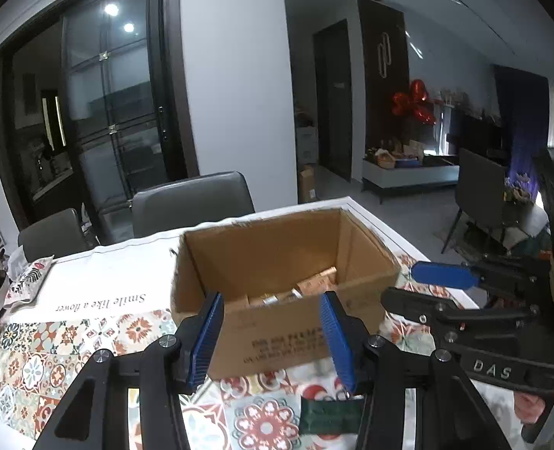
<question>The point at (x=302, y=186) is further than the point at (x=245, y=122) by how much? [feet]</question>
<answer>Approx. 1.1 feet.</answer>
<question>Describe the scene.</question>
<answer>An open cardboard box sits on a table with a patterned floral covering, with a flat dark green item in front of it. Black gripper parts with blue tips reach in from the bottom and right. Behind the table are dark chairs, glass-paned dark doors and a grey-floored room.</answer>
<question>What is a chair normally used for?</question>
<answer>It is used for sitting on.</answer>
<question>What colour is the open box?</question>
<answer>Brown.</answer>
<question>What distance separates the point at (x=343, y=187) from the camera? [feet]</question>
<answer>Approx. 8.9 feet.</answer>
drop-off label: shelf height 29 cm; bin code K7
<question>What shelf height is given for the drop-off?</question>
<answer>The shelf height given is 29 cm.</answer>
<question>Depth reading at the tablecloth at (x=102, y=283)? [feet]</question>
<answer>Approx. 1.4 feet.</answer>
